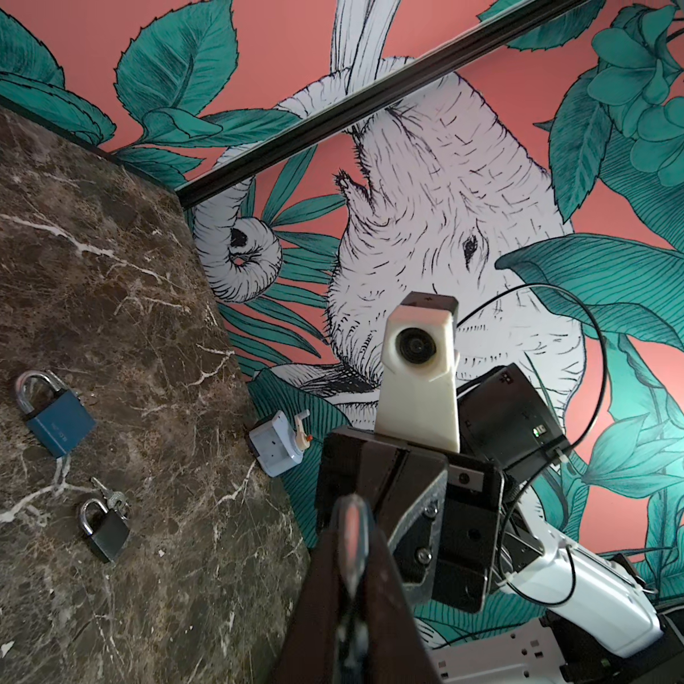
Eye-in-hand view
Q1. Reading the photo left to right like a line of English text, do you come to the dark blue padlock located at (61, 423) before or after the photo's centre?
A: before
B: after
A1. A

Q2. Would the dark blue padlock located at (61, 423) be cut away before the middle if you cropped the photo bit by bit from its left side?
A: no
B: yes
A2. B

